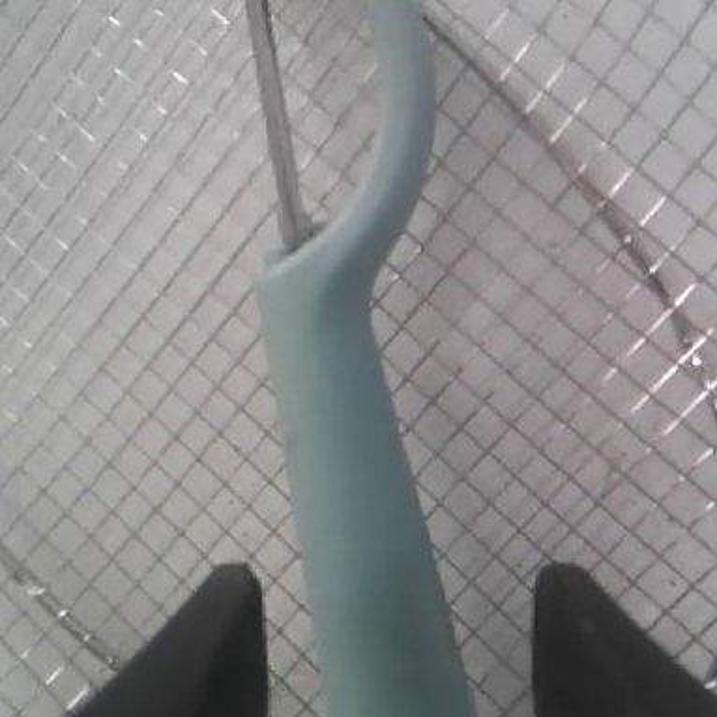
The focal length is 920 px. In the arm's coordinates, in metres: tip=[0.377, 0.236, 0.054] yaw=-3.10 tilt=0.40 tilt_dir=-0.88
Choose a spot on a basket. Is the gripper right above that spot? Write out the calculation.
Basket: at (15, 225)
Going straight down, the gripper lands at: (453, 596)
Offset right in the picture ≈ -0.087 m
Offset up in the picture ≈ 0.066 m
Picture right, in the arm's axes = (cos(yaw), sin(yaw)) = (cos(-3.10), sin(-3.10)) = (-0.999, -0.042)
Picture up, in the arm's axes = (-sin(yaw), cos(yaw)) = (0.042, -0.999)
Move = offset right × picture right + offset up × picture up = -0.087 × (-0.999, -0.042) + 0.066 × (0.042, -0.999) = (0.090, -0.062) m
New position = tip + move = (0.377, 0.236) + (0.090, -0.062) = (0.467, 0.174) m
Length of the move = √(0.090² + (-0.062)²) = 0.109 m
Lined up (within 0.02 m)? 0.109 ≥ 0.02, so no
